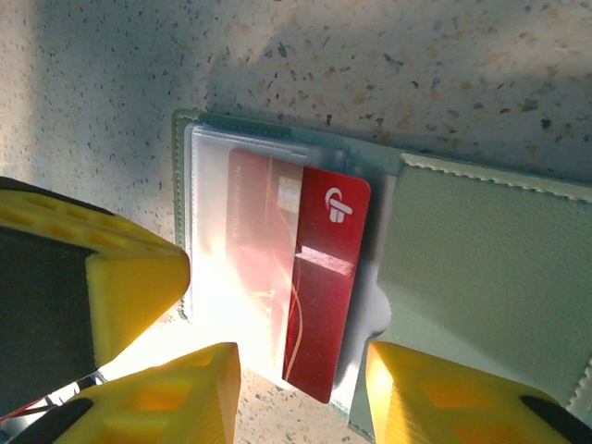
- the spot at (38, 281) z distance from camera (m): 0.091
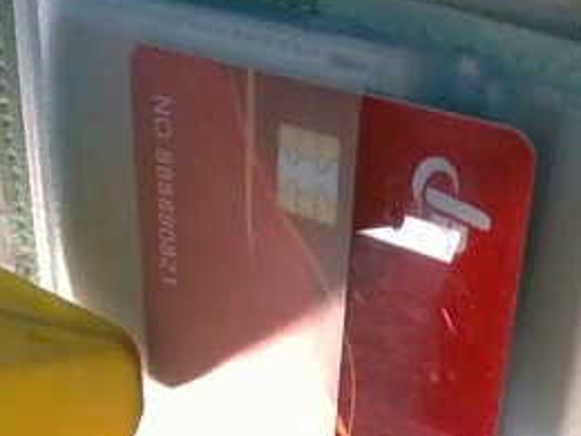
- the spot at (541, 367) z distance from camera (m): 0.096
